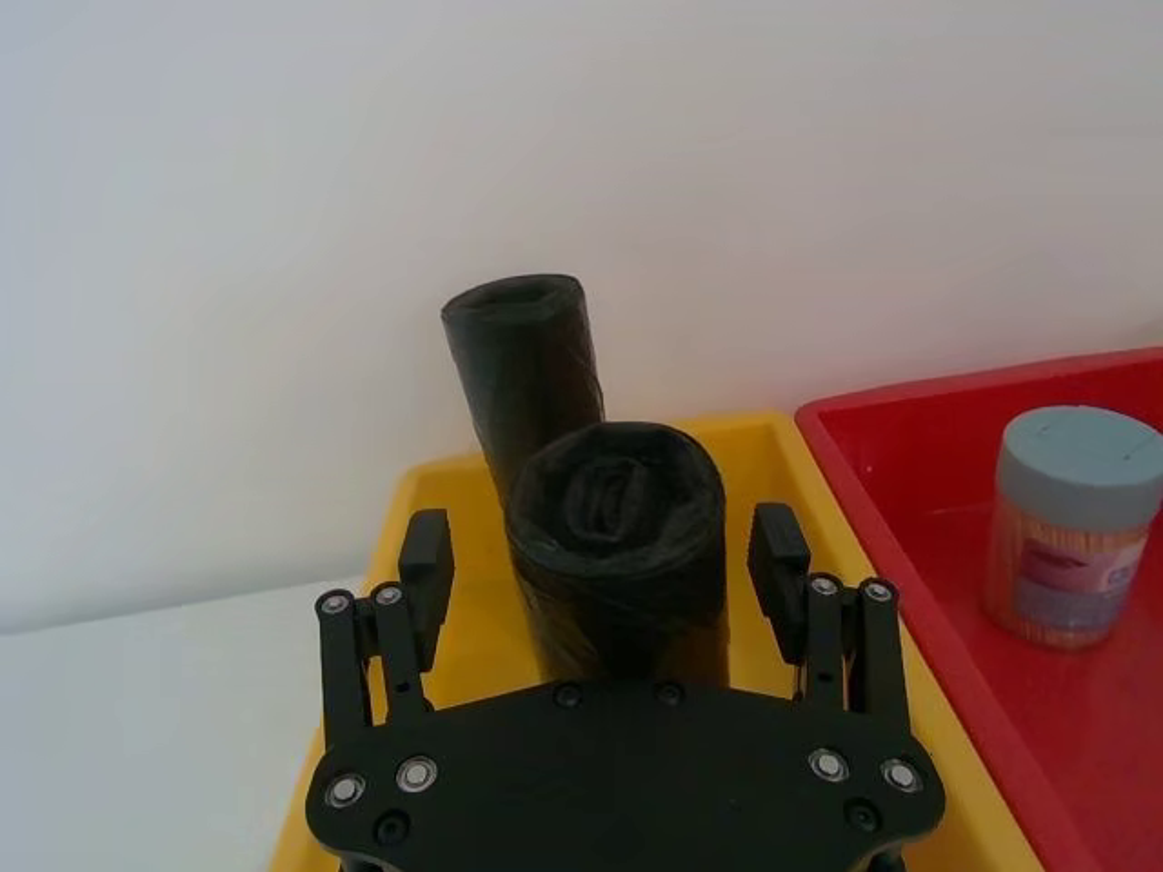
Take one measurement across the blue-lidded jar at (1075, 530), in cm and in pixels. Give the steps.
Physical span ≈ 9.6 cm
Opposite edges: (1065, 648), (1086, 405)
Apparent span = sqrt((1086 - 1065)^2 + (648 - 405)^2) = 244 px
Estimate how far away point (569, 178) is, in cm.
30.7
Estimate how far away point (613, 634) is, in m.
0.122
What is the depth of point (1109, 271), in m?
0.338
